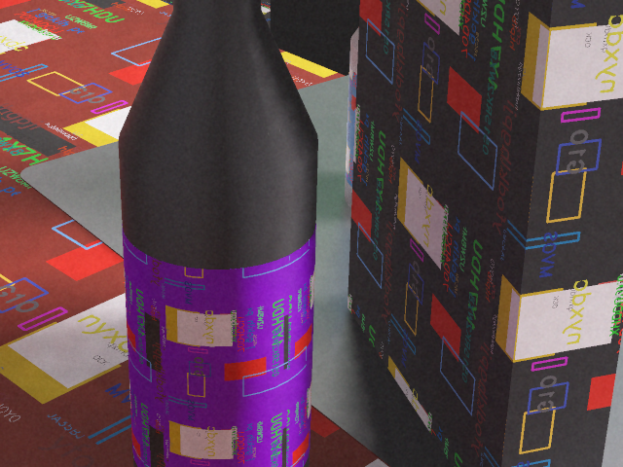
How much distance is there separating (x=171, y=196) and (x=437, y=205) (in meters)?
0.163

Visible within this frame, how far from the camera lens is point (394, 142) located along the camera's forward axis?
0.682 metres

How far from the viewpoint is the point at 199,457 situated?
57.3cm

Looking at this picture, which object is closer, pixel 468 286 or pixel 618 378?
pixel 468 286

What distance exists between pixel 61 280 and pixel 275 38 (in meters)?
1.938

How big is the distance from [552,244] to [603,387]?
0.082m

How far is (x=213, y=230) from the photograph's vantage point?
52.1 centimetres

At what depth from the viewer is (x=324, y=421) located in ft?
2.292

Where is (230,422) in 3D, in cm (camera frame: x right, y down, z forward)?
(-3.2, 7.5, 56.4)

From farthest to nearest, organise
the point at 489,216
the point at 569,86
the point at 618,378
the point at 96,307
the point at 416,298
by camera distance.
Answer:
the point at 96,307, the point at 618,378, the point at 416,298, the point at 489,216, the point at 569,86

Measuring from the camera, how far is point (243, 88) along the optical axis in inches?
20.10

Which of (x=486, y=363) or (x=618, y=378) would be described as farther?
(x=618, y=378)

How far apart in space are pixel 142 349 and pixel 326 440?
6.01 inches

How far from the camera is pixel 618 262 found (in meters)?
0.579

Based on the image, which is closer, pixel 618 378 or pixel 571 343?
pixel 571 343

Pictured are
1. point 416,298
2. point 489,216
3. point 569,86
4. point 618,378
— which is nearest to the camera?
point 569,86

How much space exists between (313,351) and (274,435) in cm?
17.6

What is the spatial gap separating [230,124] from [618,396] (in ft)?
1.000

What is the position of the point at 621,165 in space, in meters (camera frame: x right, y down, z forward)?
(0.120, -0.026, 0.556)

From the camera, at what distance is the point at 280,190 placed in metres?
0.523

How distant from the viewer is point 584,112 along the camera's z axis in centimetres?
53.8

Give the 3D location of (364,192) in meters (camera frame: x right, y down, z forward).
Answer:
(0.027, -0.021, 0.734)

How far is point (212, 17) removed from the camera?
1.655 feet
